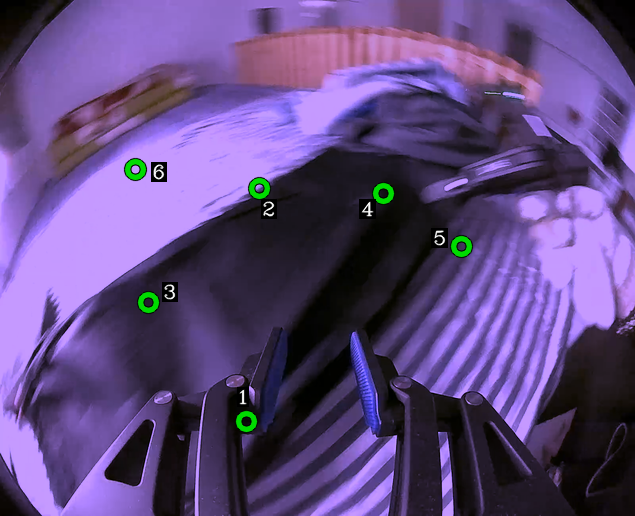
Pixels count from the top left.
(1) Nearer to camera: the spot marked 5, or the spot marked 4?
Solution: spot marked 5
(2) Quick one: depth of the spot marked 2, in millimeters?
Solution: 282
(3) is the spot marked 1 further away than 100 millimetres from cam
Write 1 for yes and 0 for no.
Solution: 0
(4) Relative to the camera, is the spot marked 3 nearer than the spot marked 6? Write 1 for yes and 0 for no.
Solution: 1
